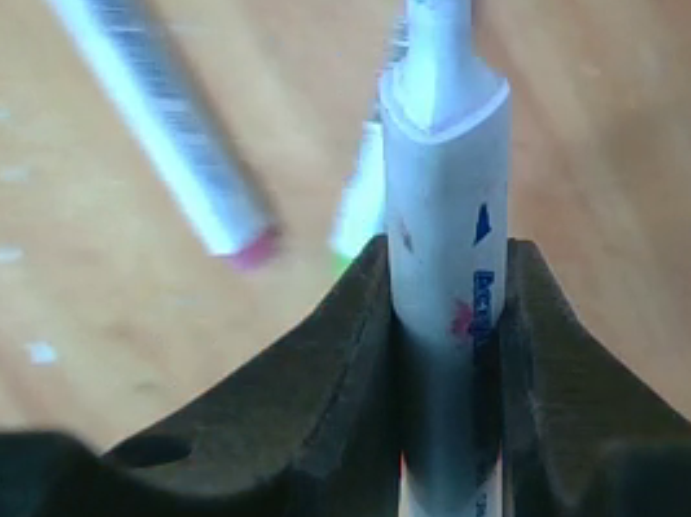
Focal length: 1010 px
### how far between pixel (x=81, y=254) and pixel (x=454, y=202)
Measure in m.
0.158

### Say whether pixel (x=125, y=164) is located less than 0.12 m from the camera that shot this.
No

### What distance is there between pixel (x=676, y=184) and pixel (x=560, y=391)? Measure in m.
0.120

### What is the Euclidean distance between pixel (x=3, y=285) and pixel (x=125, y=164)? Measure in m.
0.048

### how far away is pixel (x=676, y=184) from the camera in this shot
Measure in m.
0.197

### How far does the camera sit from pixel (x=45, y=11)? Measure in m.
0.212

### Camera-to-pixel (x=81, y=254) range? Measure in m.
0.240

### What's the depth to pixel (x=454, y=202)? Measure in m.
0.098

